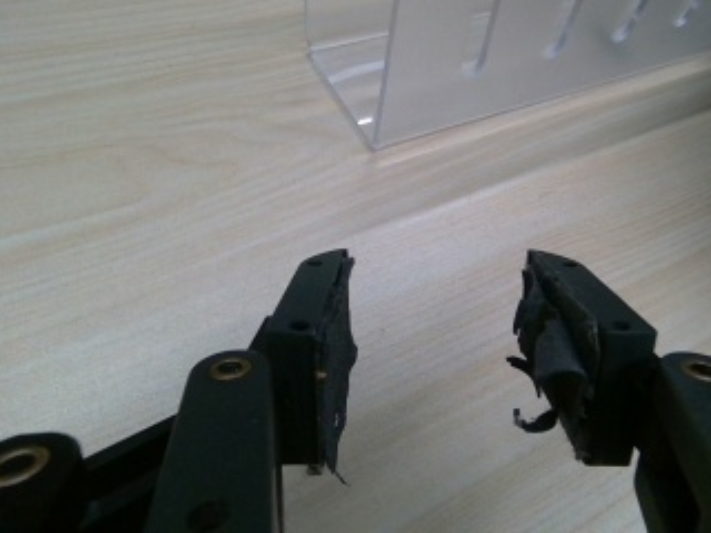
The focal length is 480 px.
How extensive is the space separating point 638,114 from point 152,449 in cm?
23.7

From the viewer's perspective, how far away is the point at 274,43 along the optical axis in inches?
8.58

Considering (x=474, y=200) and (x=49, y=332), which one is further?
(x=474, y=200)

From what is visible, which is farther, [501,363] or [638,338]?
[501,363]

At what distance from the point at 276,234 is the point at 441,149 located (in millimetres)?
75

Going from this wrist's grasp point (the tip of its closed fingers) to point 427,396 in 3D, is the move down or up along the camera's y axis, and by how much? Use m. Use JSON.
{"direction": "down", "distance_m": 0.030}

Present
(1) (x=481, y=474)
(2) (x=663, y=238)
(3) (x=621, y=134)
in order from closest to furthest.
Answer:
(1) (x=481, y=474) < (2) (x=663, y=238) < (3) (x=621, y=134)

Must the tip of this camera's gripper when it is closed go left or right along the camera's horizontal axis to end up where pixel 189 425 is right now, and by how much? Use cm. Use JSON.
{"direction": "left", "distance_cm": 4.0}

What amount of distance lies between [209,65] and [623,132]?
0.598 feet

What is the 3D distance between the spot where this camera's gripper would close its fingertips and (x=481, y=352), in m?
0.045

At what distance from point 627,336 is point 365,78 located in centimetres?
17.1

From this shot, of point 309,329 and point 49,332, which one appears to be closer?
point 309,329

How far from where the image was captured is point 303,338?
75mm

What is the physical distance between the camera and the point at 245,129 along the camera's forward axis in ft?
0.619

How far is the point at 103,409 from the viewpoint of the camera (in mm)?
133

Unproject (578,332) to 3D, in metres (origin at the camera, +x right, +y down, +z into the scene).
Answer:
(0.038, 0.011, 0.078)

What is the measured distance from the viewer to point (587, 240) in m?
0.173

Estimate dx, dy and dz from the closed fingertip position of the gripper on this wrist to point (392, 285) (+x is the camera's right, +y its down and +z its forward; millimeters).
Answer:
(-7, -1, 46)

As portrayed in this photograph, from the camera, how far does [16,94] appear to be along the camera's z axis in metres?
0.189

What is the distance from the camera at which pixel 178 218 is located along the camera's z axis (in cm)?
16.5

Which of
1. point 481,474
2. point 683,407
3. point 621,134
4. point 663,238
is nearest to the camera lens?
point 683,407

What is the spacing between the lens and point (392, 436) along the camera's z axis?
0.436 feet

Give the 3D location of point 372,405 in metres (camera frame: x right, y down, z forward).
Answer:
(0.005, 0.039, 0.137)

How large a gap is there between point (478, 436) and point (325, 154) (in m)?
0.114

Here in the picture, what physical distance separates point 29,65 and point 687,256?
26.4cm

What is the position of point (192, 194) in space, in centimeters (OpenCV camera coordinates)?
(-5.6, -2.5, 17.1)

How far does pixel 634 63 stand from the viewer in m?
0.216
